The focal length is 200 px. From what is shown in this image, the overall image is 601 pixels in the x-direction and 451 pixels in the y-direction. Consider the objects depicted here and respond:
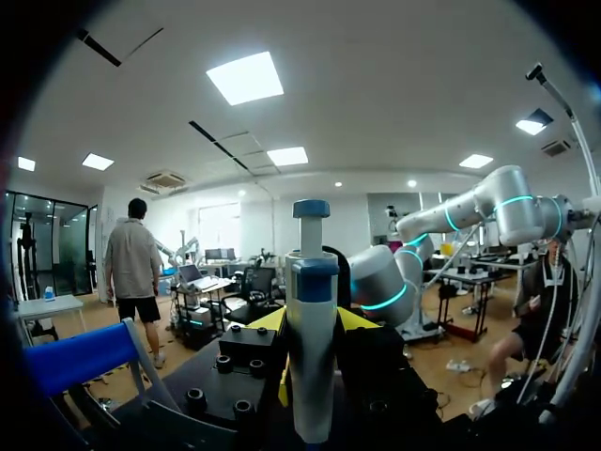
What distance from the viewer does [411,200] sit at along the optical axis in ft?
17.51

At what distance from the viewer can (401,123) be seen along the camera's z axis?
2.12m

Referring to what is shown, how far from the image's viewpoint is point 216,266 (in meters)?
5.07

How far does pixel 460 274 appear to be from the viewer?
178.5cm

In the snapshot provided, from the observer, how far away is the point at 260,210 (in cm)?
545.6

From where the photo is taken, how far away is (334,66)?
1.27 m

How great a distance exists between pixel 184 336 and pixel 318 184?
395.5 cm

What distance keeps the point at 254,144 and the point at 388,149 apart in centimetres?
215.0

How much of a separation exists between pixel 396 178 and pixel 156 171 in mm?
4966

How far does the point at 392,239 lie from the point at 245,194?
413.2 centimetres

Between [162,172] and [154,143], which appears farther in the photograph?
[162,172]

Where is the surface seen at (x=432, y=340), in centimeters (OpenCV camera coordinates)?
(138.9, 119.9, 171.2)

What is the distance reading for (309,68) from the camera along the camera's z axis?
1292 millimetres

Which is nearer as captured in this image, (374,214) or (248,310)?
(248,310)

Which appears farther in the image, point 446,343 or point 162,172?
point 162,172

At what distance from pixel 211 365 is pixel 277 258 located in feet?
14.09

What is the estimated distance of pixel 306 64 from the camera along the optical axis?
48.92 inches

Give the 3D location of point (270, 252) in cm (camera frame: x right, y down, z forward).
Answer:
(-105.6, 47.8, 536.4)

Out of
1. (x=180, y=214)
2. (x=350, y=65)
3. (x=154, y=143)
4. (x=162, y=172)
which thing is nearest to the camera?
(x=350, y=65)

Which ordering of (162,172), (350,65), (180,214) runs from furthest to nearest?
1. (180,214)
2. (162,172)
3. (350,65)

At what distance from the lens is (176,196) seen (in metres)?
4.06

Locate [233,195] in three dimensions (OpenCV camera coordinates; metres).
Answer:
(-1.989, -1.014, 4.871)

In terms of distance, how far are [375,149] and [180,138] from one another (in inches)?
116.61
